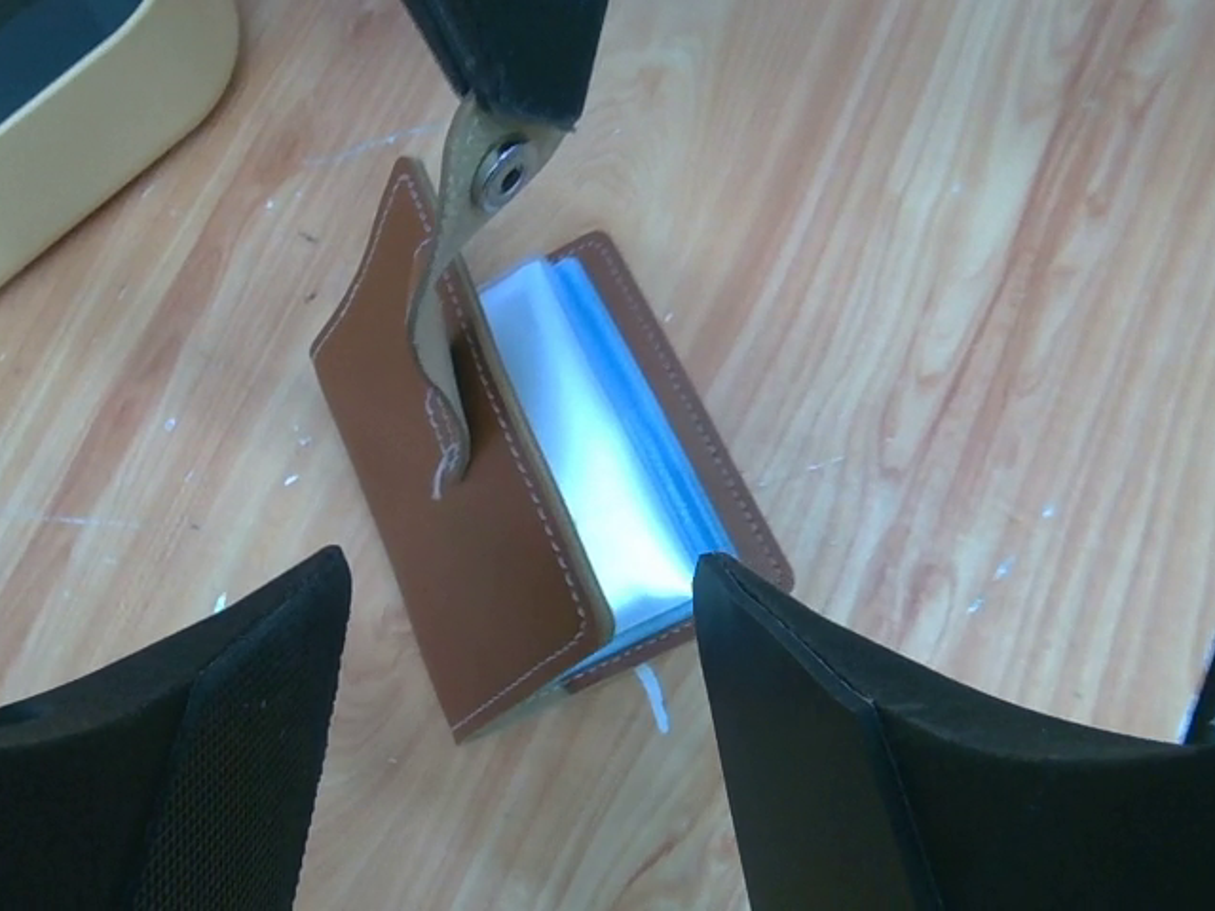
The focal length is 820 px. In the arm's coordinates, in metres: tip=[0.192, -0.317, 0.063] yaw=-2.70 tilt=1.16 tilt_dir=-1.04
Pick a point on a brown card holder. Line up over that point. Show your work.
Brown card holder: at (473, 522)
Where the gripper would land: (521, 565)
Error right in the picture ≈ -0.010 m
Error up in the picture ≈ 0.008 m
Picture right, in the arm's axes = (cos(yaw), sin(yaw)) = (cos(-2.70), sin(-2.70)) = (-0.904, -0.427)
Picture up, in the arm's axes = (-sin(yaw), cos(yaw)) = (0.427, -0.904)
Move = error right × picture right + error up × picture up = -0.010 × (-0.904, -0.427) + 0.008 × (0.427, -0.904) = (0.012, -0.003) m
New position = tip + move = (0.192, -0.317) + (0.012, -0.003) = (0.204, -0.320) m
Distance to move = √(0.012² + (-0.003)²) = 0.012 m
Already lined up (within 0.02 m)? 0.012 < 0.02, so yes
